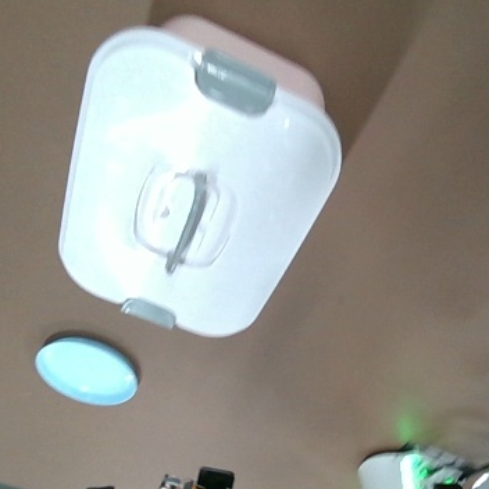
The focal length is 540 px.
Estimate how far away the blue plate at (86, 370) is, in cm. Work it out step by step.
Actual size ≈ 18.7 cm
Opposite edges: (38, 354), (137, 387)
Size in the image = √((137 - 38)² + (387 - 354)²) = 104 px
Depth = focal length × actual size / size in the image = 540 × 18.7 / 104 = 97.1 cm
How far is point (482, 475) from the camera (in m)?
1.071
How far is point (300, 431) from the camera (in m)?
1.097
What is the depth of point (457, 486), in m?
0.141
